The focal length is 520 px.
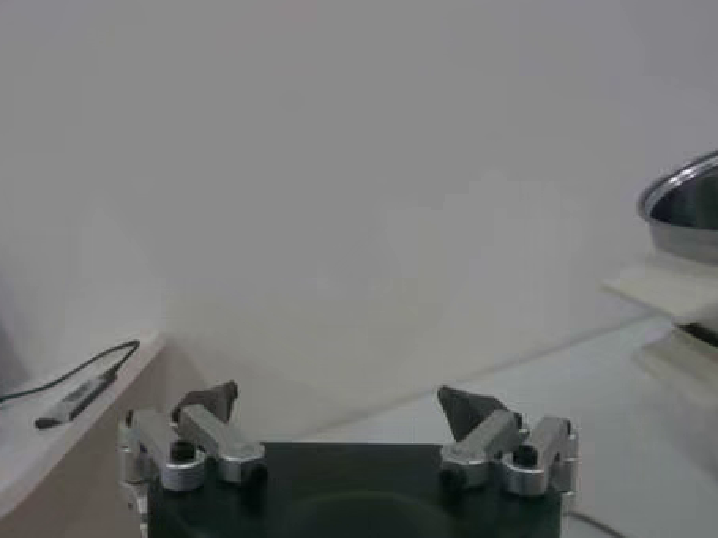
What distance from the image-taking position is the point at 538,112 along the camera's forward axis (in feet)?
2.015

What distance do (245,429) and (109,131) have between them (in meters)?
0.423

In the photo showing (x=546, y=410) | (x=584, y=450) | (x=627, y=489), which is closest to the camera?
(x=627, y=489)

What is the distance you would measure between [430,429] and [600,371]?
0.655ft

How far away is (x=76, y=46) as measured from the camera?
1.910ft

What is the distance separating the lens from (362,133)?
614mm

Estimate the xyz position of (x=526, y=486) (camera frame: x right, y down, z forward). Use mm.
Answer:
(47, 62, 151)

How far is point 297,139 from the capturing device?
614 millimetres

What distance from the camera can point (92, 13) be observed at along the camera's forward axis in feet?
1.888

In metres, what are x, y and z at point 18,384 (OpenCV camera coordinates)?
(-0.467, 0.158, 0.672)

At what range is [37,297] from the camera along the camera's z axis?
647mm

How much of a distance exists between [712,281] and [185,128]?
0.536 metres

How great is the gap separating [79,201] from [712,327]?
2.115 feet

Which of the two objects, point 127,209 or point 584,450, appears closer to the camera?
point 584,450

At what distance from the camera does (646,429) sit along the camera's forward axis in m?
0.489

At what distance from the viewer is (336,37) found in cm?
59.0

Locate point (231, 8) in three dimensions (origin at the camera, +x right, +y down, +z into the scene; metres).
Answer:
(-0.147, -0.297, 0.580)

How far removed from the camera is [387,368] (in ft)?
2.233

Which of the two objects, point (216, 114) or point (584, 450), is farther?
point (216, 114)

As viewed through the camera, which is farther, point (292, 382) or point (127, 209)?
point (292, 382)

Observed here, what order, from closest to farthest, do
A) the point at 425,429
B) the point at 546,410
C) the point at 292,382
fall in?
1. the point at 546,410
2. the point at 425,429
3. the point at 292,382

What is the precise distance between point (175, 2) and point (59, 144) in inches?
8.71

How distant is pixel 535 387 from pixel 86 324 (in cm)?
56.8
